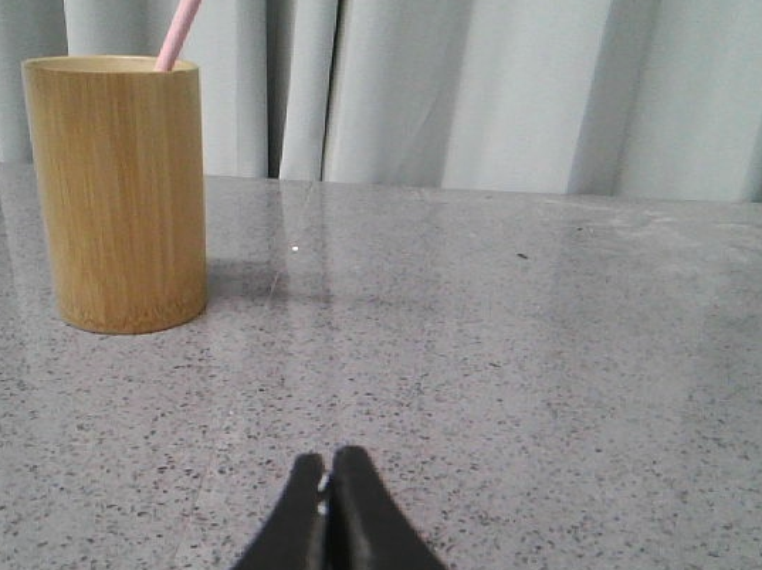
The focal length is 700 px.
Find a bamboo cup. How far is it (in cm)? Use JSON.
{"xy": [114, 122], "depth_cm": 31.4}
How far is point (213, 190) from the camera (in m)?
0.631
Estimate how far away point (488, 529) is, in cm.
23.7
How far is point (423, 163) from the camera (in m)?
0.706
